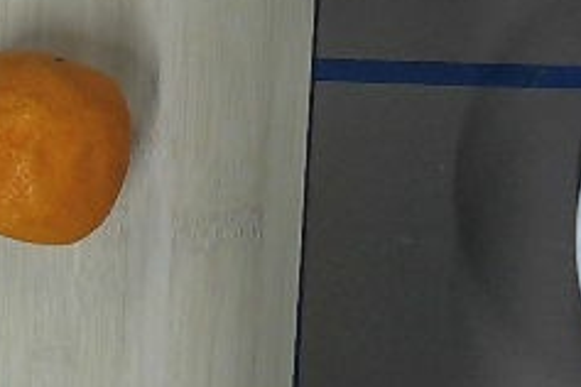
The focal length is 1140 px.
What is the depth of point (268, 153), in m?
0.480
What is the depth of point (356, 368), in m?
0.500
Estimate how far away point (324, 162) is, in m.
0.489
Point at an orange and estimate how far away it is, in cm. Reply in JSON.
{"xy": [35, 148], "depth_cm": 41.2}
